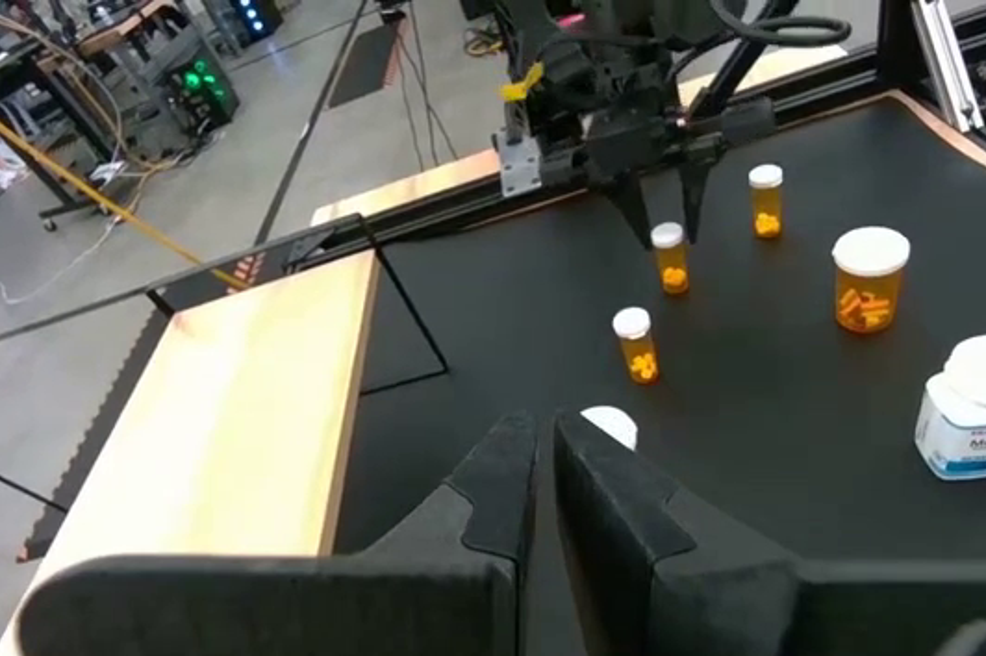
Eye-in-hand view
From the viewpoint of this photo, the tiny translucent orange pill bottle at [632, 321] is 0.448 m away.
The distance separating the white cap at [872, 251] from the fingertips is 0.402 m.
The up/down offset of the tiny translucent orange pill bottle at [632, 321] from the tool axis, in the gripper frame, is 0.084 m down.
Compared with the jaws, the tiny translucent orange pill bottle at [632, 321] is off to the right.
